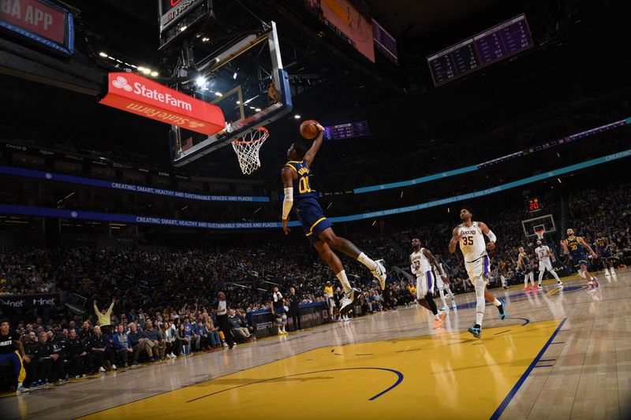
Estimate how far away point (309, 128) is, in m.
5.379
